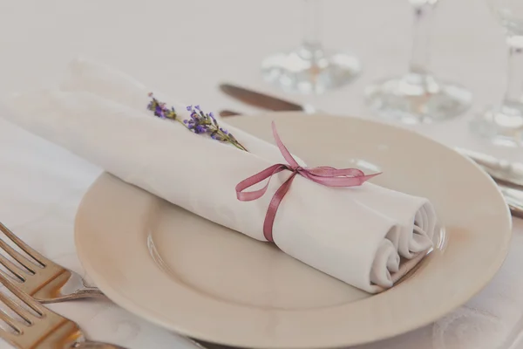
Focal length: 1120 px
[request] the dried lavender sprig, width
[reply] approx. 1.6 centimetres
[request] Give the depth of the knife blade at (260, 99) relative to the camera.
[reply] approx. 89.7 centimetres
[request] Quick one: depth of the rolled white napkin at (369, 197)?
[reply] approx. 68.7 centimetres
